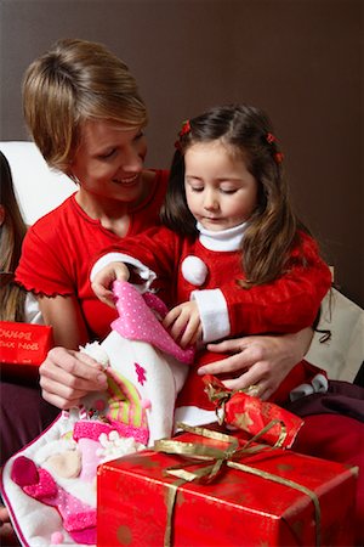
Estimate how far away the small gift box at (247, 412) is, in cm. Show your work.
Edges: (203, 382), (302, 426)
True size ≈ 16.3 cm
Size in pixels = √((302 − 203)² + (426 − 382)²) = 108 px
Focal length ≈ 850 px
Distance = focal length × true size / size in pixels = 850 × 16.3 / 108 = 128.3 cm
